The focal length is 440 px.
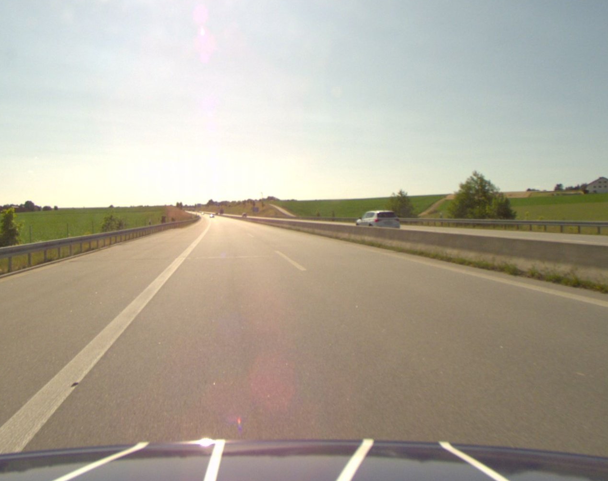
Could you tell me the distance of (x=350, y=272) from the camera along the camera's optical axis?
39.9 feet

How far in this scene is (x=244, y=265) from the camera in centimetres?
1359

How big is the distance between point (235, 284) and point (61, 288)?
164 inches

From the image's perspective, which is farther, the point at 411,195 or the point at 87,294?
the point at 411,195

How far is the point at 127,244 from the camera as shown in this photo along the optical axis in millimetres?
24543

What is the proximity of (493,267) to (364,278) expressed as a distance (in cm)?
332

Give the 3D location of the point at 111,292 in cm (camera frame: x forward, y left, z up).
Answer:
(904, 429, -117)

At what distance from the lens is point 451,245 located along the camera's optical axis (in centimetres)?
1440

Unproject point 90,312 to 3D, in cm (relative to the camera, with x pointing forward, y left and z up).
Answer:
(721, 382, -129)

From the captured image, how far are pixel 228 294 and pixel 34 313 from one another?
370 cm

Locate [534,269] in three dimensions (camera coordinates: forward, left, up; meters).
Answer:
(10.71, -4.80, -0.60)

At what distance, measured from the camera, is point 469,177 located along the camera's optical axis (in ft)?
158

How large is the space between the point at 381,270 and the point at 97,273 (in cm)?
806

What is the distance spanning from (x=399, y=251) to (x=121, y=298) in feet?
37.1

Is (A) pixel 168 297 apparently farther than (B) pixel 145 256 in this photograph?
No

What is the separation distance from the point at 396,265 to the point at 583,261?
499 cm

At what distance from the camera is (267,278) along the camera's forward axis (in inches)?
434

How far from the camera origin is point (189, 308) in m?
7.70

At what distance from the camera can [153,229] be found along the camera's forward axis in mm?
41748

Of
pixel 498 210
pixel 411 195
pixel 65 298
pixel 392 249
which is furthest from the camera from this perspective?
pixel 411 195

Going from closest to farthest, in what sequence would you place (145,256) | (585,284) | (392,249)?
1. (585,284)
2. (145,256)
3. (392,249)

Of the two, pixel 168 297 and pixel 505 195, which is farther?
pixel 505 195

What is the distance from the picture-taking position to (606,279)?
9037 mm
